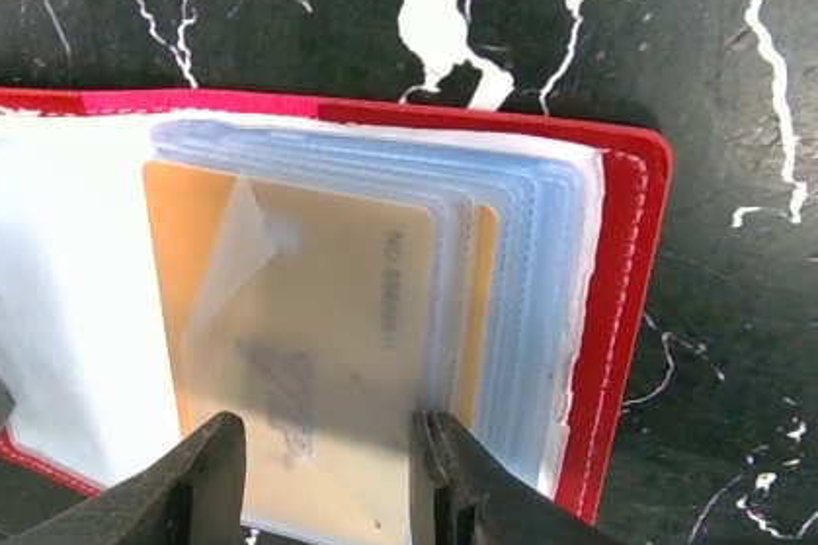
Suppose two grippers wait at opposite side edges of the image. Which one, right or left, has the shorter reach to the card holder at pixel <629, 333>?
right

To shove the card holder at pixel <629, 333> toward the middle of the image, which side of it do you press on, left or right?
right

